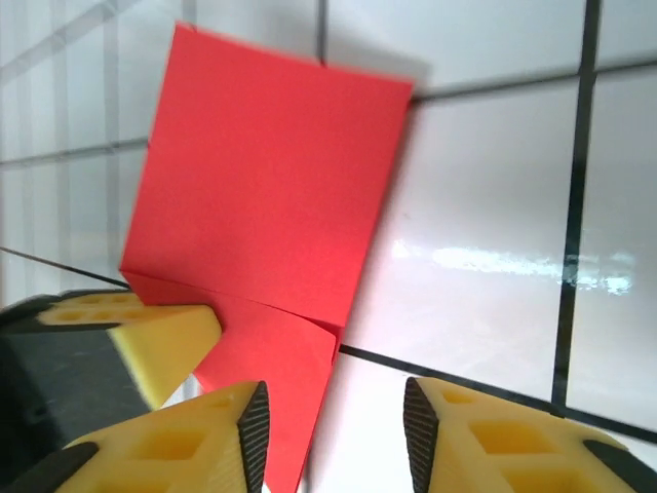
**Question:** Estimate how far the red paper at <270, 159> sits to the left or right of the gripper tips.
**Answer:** For the red paper at <270, 159>: 2.5 centimetres to the left.

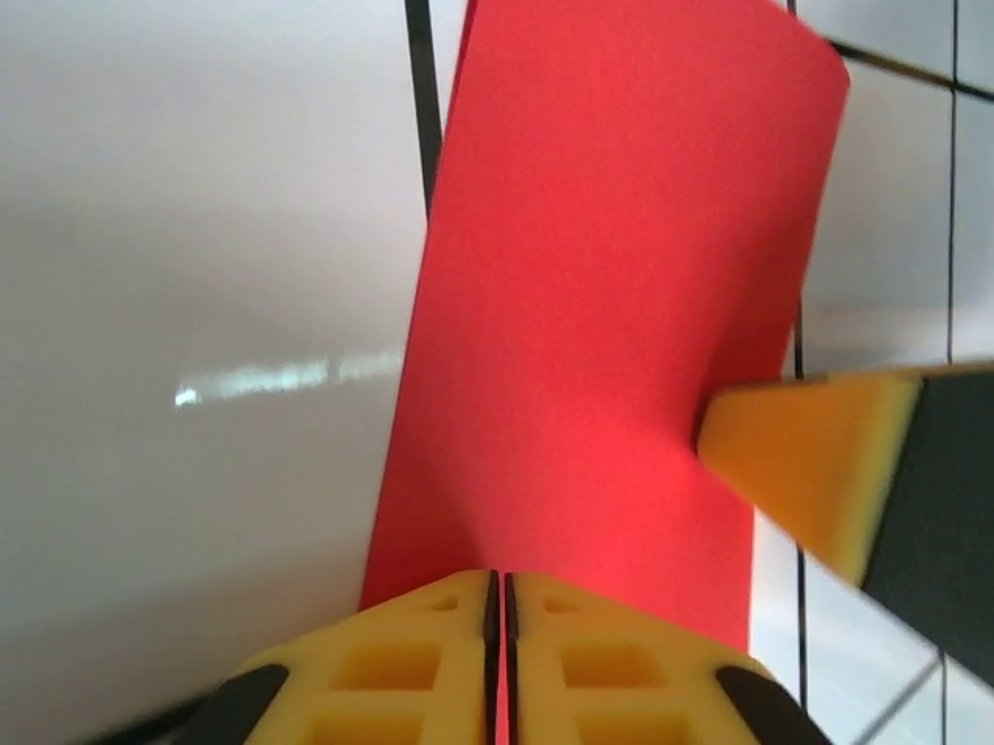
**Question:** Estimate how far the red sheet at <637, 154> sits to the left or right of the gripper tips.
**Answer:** For the red sheet at <637, 154>: 2.5 centimetres to the right.

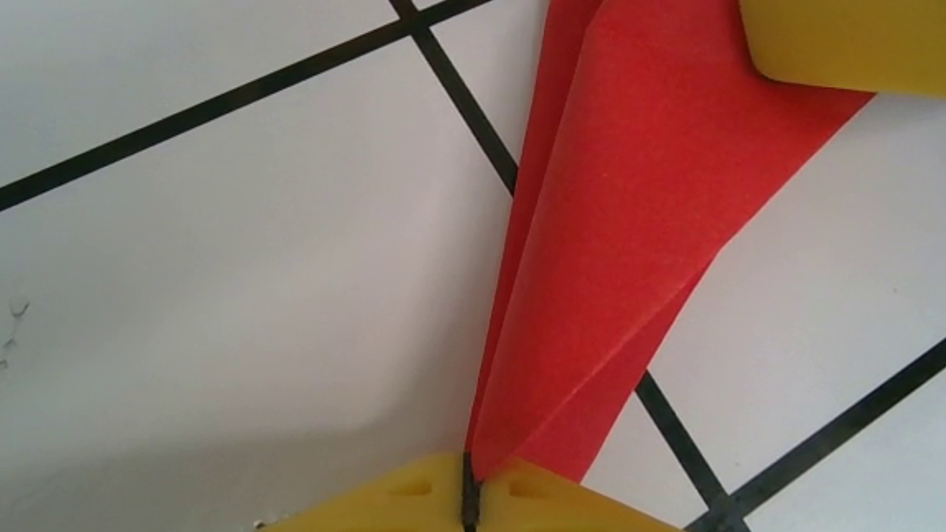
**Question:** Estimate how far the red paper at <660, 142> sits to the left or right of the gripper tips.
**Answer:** For the red paper at <660, 142>: 2.8 centimetres to the right.

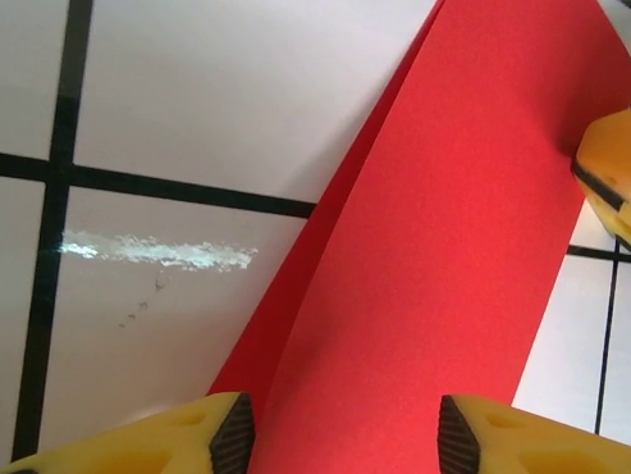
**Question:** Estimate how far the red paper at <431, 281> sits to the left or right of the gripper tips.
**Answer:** For the red paper at <431, 281>: 2.4 centimetres to the right.

